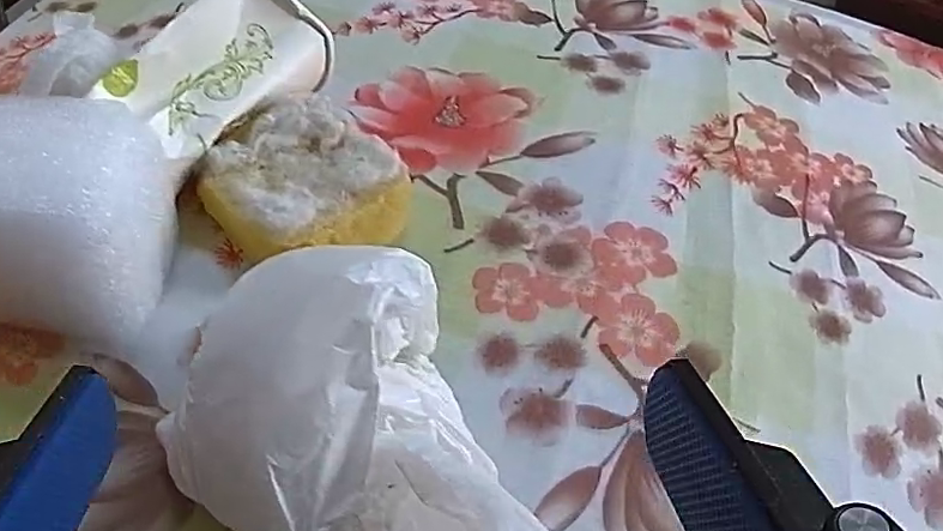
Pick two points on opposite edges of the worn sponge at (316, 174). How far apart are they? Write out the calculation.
True size ≈ 7.0 cm
Endpoints: (194, 190), (402, 163)
Size in pixels = √((402 - 194)² + (190 - 163)²) = 210 px
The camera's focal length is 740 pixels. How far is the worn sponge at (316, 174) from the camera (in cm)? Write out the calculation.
Distance = focal length × true size / size in pixels = 740 × 7.0 / 210 = 24.7 cm
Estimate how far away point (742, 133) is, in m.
0.299
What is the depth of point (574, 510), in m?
0.181
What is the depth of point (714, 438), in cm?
9.0
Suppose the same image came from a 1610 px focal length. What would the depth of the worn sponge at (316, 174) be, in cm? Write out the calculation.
Distance = focal length × true size / size in pixels = 1610 × 7.0 / 210 = 53.7 cm
